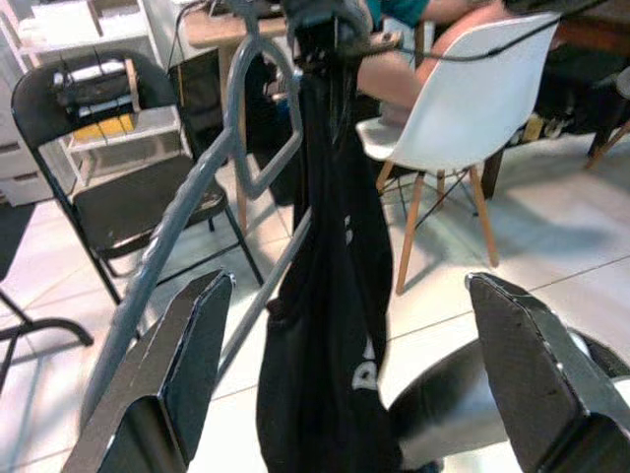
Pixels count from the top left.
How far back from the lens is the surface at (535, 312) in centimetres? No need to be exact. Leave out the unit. 8
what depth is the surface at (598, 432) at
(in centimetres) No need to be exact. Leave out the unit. 6
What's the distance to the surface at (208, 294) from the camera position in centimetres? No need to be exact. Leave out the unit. 9
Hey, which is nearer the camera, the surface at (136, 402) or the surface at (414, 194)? surface at (136, 402)
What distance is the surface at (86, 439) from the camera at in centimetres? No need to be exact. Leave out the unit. 6
